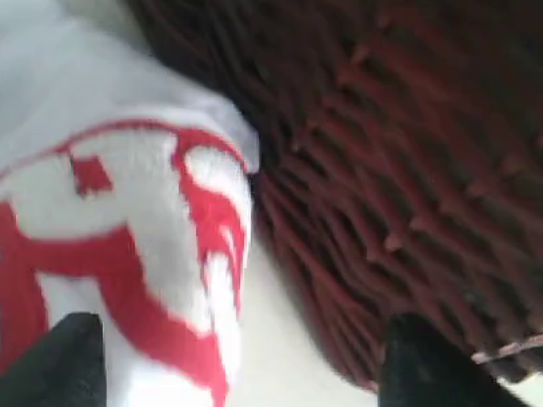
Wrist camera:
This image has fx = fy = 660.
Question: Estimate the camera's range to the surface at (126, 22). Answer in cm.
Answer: 28.2 cm

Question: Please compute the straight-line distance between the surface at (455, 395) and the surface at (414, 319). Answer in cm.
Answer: 2.6 cm

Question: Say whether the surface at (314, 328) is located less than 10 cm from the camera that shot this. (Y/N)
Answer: N

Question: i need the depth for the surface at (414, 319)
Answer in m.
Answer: 0.116 m

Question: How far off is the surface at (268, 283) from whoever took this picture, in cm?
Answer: 27.1 cm

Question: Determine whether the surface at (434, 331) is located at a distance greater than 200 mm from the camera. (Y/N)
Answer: N

